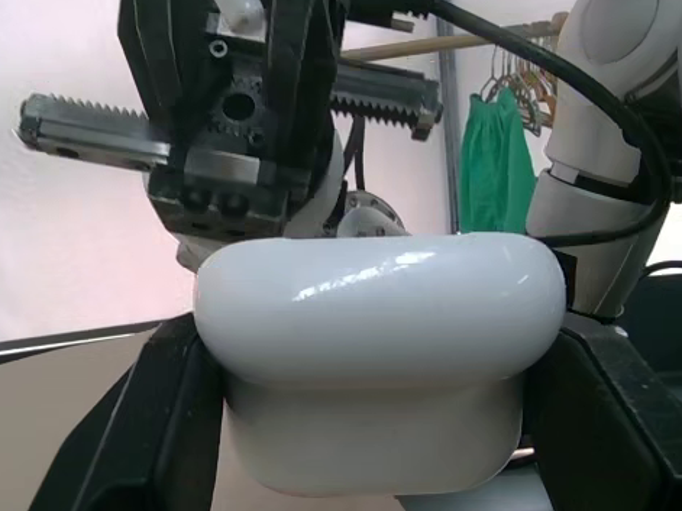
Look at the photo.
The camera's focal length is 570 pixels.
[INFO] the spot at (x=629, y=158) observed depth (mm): 275
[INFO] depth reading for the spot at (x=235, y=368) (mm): 78
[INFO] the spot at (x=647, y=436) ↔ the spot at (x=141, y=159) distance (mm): 118
